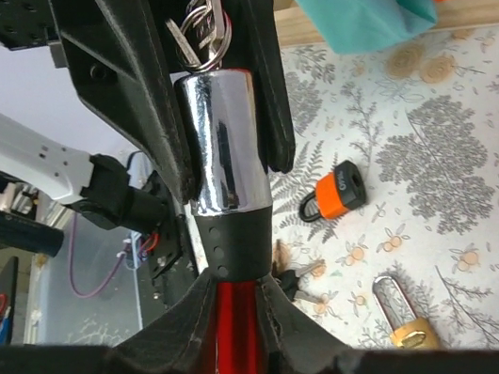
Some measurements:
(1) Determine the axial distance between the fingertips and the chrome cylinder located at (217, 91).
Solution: 1.5 cm
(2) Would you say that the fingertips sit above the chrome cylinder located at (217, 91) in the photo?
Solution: no
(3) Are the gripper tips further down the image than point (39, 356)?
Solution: no
